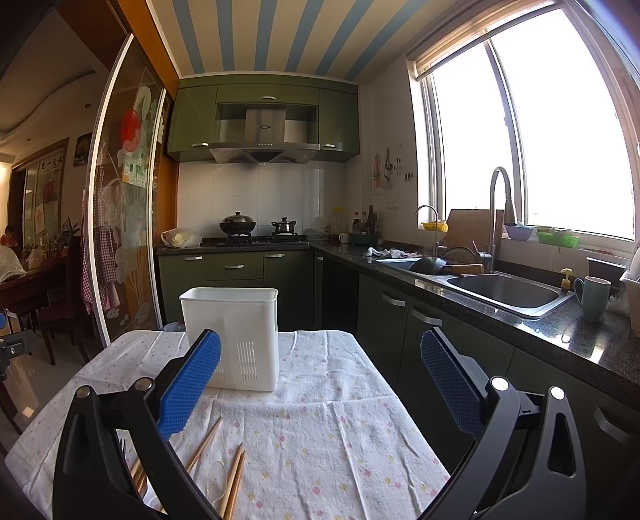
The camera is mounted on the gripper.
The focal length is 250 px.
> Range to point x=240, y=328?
about 0.326 meters
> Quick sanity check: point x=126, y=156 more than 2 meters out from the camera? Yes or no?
no
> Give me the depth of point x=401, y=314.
about 0.790 meters
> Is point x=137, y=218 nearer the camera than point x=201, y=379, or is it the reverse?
point x=201, y=379
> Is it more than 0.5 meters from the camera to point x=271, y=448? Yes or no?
no
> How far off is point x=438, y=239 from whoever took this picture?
about 1.278 meters
